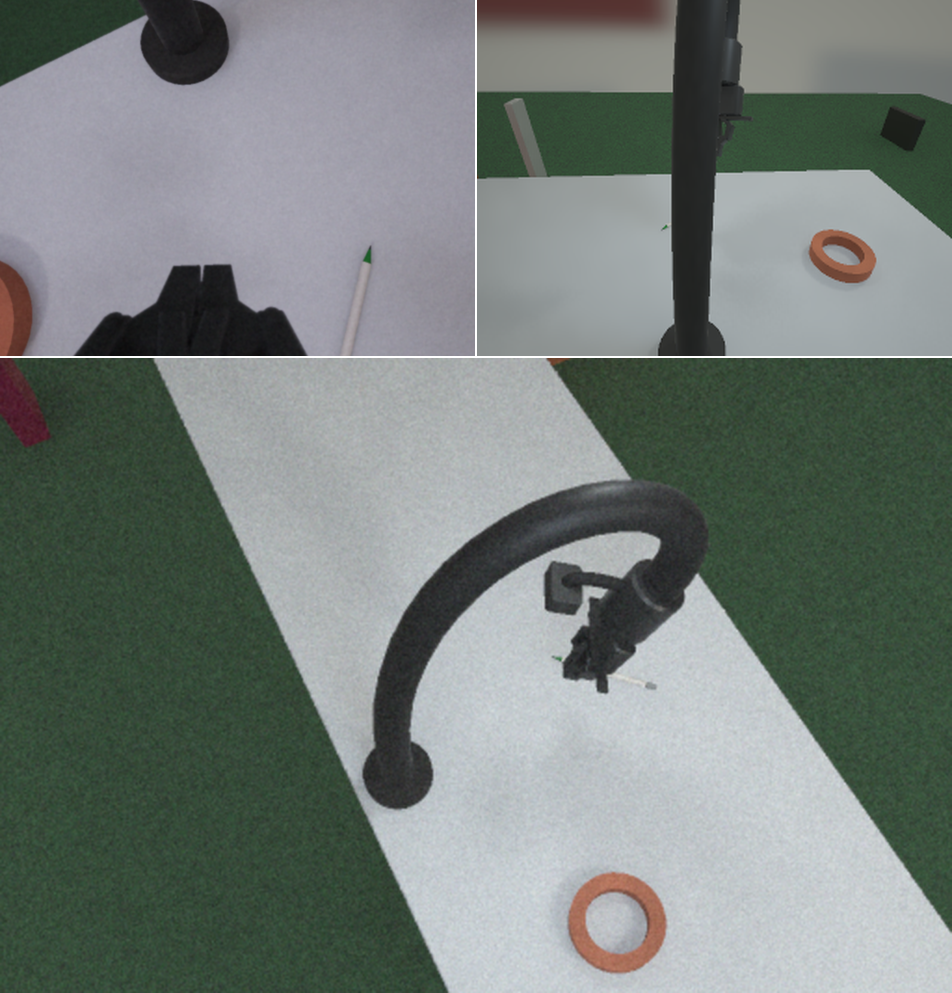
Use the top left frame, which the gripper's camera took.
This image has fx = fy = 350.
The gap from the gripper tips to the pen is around 0.215 m.
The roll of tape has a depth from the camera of 0.295 m.
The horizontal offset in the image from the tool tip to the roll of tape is 0.183 m to the left.
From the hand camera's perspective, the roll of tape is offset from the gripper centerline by 0.112 m down.
